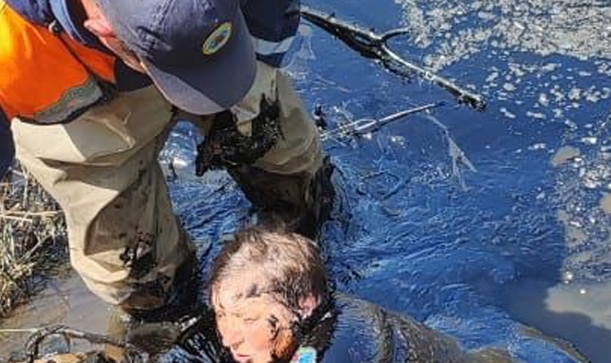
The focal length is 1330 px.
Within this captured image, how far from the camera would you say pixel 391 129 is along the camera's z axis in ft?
16.0

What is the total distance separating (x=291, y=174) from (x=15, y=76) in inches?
57.6

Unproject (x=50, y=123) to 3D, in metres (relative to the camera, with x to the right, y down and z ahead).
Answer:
(-0.63, -0.15, 3.29)

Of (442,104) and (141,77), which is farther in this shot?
(442,104)

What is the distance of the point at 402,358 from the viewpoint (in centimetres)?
322

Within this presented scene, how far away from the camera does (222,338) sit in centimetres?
324

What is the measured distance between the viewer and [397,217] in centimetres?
456

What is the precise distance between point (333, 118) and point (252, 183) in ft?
2.35

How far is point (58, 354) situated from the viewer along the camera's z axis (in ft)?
12.7

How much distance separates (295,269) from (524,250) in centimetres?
143

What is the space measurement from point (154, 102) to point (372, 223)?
1.24m

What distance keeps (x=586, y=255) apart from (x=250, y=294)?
1.59m

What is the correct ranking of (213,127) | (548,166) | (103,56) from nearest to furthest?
(103,56)
(213,127)
(548,166)

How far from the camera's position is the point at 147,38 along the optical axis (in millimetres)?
2671

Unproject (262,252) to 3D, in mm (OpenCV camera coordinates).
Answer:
(-103, 170, 3146)

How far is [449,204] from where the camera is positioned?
15.0 feet

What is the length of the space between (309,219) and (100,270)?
0.80m

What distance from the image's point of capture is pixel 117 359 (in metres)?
3.90

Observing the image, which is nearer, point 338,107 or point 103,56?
point 103,56

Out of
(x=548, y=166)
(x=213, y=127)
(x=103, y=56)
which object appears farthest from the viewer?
(x=548, y=166)

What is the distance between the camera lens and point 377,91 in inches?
199

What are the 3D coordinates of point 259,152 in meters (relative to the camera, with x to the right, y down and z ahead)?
(-0.14, -0.09, 3.95)

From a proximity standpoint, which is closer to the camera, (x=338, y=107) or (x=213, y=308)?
(x=213, y=308)
